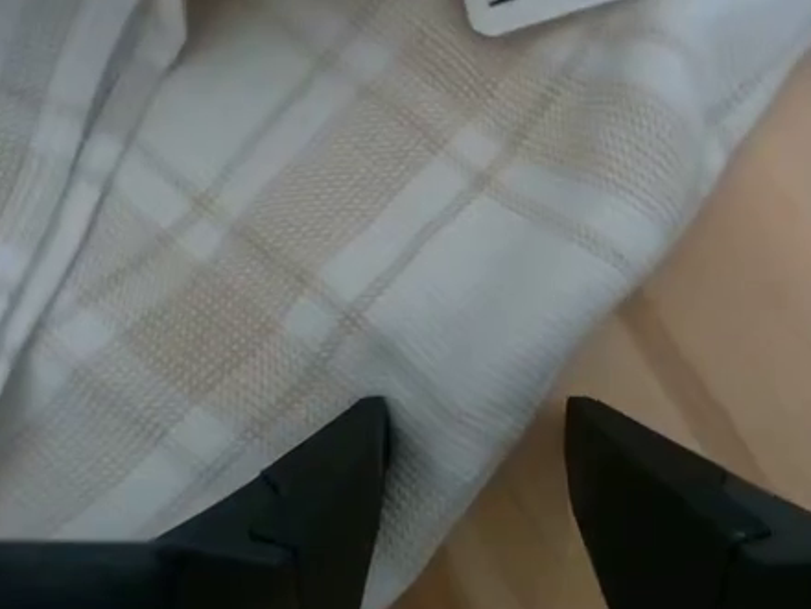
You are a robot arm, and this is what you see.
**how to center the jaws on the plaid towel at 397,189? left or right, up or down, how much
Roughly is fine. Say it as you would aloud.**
two centimetres to the left and four centimetres up

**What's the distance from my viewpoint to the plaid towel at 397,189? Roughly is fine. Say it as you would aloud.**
twelve centimetres

